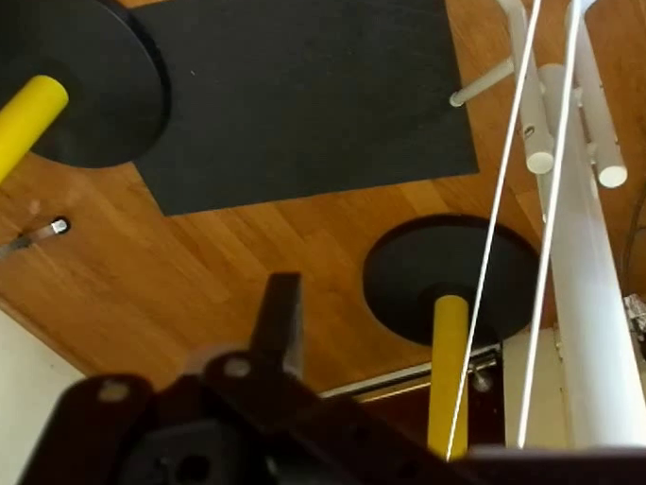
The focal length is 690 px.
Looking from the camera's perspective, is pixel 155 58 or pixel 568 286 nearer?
pixel 568 286

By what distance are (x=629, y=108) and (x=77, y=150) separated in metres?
0.932

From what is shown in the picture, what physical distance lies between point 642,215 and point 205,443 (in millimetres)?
1214

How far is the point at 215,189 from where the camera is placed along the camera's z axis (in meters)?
1.312

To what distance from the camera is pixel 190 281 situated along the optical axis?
4.963 ft

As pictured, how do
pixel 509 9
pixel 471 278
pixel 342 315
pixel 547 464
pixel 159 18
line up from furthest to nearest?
pixel 342 315, pixel 471 278, pixel 159 18, pixel 509 9, pixel 547 464

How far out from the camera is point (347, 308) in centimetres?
149.0

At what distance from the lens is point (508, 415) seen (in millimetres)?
1309

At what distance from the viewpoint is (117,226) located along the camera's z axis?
4.697 ft

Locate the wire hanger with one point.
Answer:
(501, 193)

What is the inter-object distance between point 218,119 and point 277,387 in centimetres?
112.2

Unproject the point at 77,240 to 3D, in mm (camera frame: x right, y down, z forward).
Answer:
(-510, -5, 1482)

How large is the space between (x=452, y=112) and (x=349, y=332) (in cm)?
61.5

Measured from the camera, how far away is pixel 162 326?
5.391 feet

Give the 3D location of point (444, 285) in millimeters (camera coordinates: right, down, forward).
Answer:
(240, 85, 1358)

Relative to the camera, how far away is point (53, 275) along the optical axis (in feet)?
5.175

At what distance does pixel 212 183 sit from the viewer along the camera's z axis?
1303 millimetres

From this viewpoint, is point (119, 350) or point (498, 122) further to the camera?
point (119, 350)
